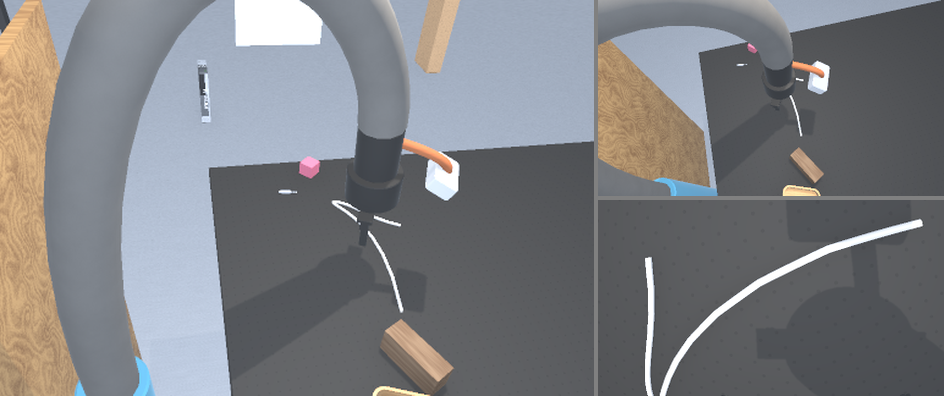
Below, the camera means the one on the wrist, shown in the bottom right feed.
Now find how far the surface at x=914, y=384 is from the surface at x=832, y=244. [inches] Somewhere around 5.3in.
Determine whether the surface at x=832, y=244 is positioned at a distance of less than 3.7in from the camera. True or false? false
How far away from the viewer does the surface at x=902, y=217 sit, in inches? Approximately 7.2in.
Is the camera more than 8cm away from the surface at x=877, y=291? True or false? true
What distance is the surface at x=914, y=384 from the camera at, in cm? About 21.4cm from the camera.
